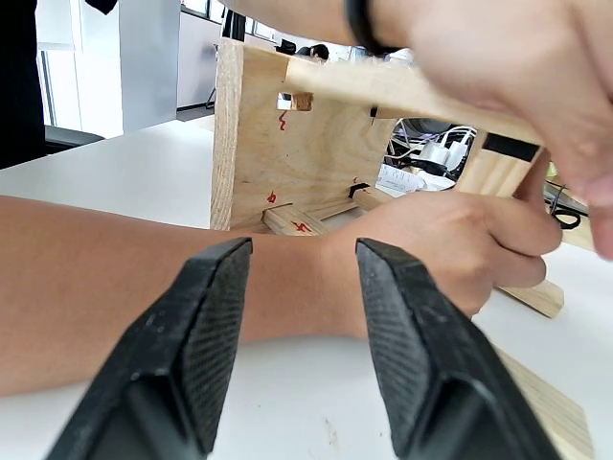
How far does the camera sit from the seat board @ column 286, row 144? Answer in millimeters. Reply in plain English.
I'd estimate 233 mm.
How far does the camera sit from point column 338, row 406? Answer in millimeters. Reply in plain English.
I'd estimate 153 mm.
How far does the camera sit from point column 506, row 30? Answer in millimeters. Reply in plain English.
I'd estimate 97 mm.
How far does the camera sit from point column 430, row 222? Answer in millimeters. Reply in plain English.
I'd estimate 144 mm.
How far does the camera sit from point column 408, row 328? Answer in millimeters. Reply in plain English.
I'd estimate 58 mm.
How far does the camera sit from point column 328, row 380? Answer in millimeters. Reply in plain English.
I'd estimate 163 mm.
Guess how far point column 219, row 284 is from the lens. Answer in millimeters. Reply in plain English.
It's roughly 69 mm from the lens.
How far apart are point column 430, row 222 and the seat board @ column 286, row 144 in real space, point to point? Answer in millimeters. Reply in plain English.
Best guess: 136 mm.
